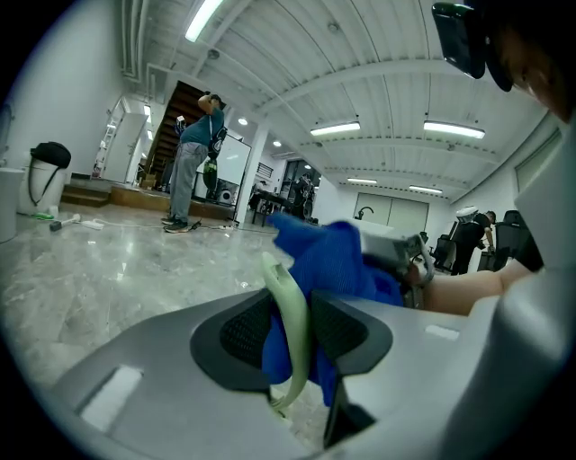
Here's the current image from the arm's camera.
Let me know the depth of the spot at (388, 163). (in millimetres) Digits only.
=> 3476
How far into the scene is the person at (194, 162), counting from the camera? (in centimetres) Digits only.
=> 116.2
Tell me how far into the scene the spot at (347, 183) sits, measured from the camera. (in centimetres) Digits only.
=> 524.3
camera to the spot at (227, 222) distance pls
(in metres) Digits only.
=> 2.689
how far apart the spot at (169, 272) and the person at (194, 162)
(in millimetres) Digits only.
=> 1144
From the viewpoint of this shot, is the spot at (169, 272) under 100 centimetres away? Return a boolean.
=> true
